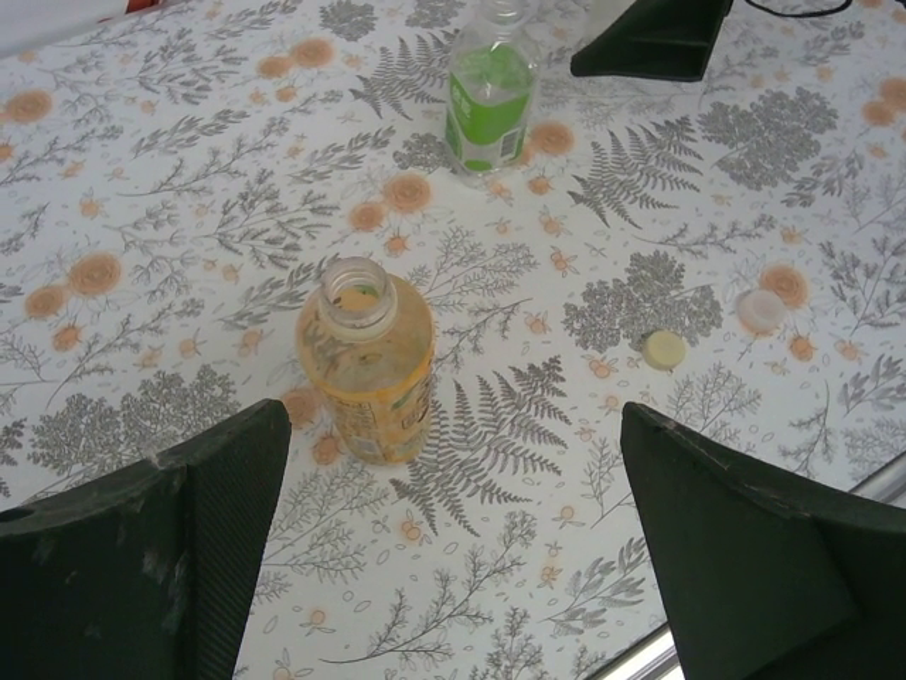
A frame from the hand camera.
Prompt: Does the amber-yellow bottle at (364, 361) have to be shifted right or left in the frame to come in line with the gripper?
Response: right

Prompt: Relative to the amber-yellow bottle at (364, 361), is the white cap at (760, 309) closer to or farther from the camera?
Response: farther

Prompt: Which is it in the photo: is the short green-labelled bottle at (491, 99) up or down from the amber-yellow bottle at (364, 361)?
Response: up

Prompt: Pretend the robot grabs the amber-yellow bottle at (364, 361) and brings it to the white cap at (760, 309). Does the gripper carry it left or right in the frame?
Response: right

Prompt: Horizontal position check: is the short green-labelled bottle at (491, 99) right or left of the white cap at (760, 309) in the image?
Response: left

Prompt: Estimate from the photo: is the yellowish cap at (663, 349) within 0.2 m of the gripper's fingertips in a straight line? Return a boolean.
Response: False

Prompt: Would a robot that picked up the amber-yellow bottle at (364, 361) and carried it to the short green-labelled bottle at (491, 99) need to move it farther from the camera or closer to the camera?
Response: farther

